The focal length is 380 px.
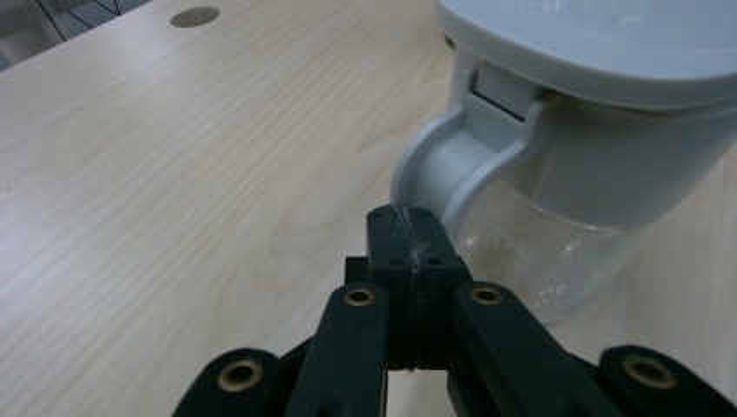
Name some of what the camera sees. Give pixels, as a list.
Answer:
- grey lid (610, 58)

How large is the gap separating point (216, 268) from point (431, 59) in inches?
8.62

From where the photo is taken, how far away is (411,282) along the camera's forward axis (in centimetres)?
8.0

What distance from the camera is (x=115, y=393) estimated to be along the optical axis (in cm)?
14.5

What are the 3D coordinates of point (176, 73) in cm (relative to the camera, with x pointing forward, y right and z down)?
(29.9, -15.3, -10.8)

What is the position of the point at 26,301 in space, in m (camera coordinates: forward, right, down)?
(0.173, -0.158, 0.043)

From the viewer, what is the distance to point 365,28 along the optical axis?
33.2 centimetres

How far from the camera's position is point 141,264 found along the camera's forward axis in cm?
18.3

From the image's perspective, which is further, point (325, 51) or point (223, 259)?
point (325, 51)

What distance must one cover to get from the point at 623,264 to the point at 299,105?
21.1 cm

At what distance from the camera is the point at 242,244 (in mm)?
188

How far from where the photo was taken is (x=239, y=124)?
25.2 cm

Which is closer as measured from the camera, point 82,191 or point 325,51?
point 82,191

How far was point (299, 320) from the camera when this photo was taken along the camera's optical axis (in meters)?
0.161

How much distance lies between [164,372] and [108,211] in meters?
0.107

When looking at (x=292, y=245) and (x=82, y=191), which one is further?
(x=82, y=191)

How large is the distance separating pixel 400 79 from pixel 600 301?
19.4cm

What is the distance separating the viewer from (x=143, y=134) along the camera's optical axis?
0.820 feet
